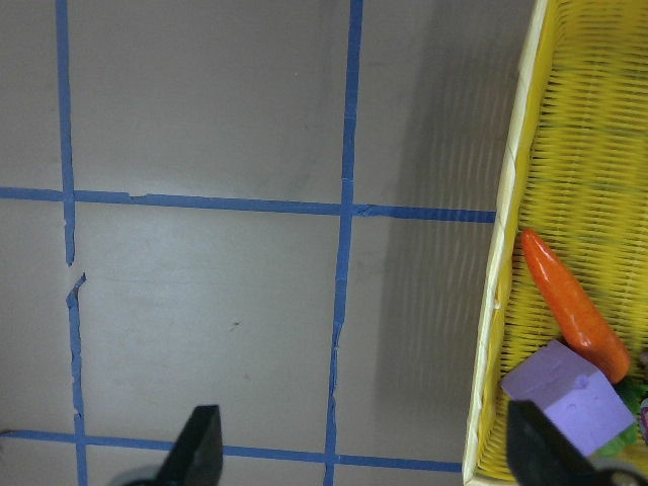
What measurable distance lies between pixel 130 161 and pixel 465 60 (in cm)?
29.0

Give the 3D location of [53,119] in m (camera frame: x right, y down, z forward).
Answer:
(-0.232, -0.106, 0.400)

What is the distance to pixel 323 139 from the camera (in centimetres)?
39.1

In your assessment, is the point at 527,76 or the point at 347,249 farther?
the point at 347,249

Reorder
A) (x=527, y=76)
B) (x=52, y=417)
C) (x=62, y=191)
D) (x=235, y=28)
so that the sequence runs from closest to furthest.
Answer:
(x=527, y=76)
(x=235, y=28)
(x=62, y=191)
(x=52, y=417)

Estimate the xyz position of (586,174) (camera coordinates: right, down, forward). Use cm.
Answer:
(21.2, -5.7, 38.0)

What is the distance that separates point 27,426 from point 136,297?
18.0cm

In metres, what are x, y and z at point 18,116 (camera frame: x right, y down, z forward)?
(-0.263, -0.109, 0.402)

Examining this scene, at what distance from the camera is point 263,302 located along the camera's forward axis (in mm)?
420

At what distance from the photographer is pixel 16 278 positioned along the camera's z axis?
0.429 metres

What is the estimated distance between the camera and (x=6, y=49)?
1.285 feet

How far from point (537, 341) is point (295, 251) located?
22.2 cm

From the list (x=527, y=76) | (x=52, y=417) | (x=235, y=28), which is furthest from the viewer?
(x=52, y=417)

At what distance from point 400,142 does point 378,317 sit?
15.3 cm

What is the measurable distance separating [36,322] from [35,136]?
0.170 meters

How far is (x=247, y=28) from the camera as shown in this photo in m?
0.378

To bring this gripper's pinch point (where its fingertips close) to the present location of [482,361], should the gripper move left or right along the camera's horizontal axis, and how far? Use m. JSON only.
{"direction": "right", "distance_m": 0.103}

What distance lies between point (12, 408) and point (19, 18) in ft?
1.172

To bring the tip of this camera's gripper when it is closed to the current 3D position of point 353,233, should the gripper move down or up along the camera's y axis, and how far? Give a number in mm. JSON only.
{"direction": "up", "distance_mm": 67}

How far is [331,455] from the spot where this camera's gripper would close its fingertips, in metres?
0.318

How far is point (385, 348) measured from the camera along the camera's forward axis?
423 millimetres

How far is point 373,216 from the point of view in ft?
1.315

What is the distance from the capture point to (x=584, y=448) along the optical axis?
0.358 metres

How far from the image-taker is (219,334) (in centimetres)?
42.8

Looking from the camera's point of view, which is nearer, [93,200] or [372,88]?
[372,88]

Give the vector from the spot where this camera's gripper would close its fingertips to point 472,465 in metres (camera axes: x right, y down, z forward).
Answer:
(0.101, 0.112, 0.201)

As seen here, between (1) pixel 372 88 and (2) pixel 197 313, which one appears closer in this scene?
(1) pixel 372 88
